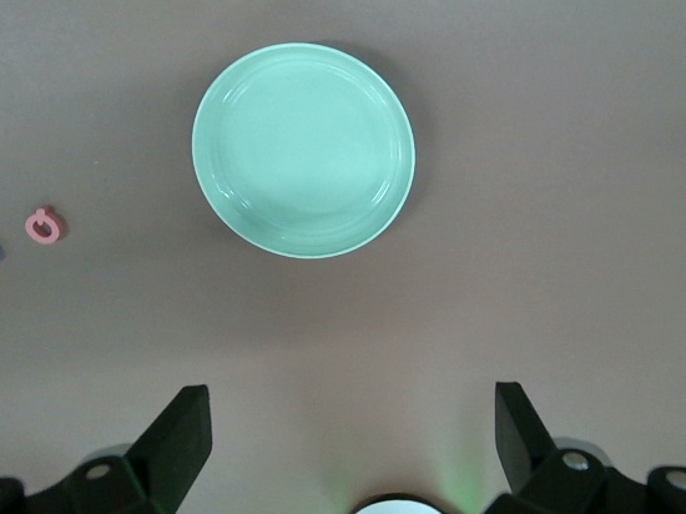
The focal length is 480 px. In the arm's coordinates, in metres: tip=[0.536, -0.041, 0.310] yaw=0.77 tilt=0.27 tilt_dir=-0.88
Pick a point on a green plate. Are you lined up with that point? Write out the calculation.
Green plate: at (304, 145)
Going straight down, the gripper lands at: (375, 154)
Offset right in the image ~ -0.066 m
Offset up in the image ~ 0.010 m
Image right, in the arm's axes = (cos(yaw), sin(yaw)) = (cos(0.77), sin(0.77)) = (0.718, 0.696)
Image up, in the arm's axes = (-sin(yaw), cos(yaw)) = (-0.696, 0.718)
Move = offset right * image right + offset up * image up = -0.066 * (0.718, 0.696) + 0.010 * (-0.696, 0.718) = (-0.054, -0.039) m
New position = tip + move = (0.536, -0.041) + (-0.054, -0.039) = (0.482, -0.080) m
Length of the move = sqrt((-0.054)**2 + (-0.039)**2) = 0.067 m
Lined up (within 0.02 m)? 0.067 >= 0.02, so no
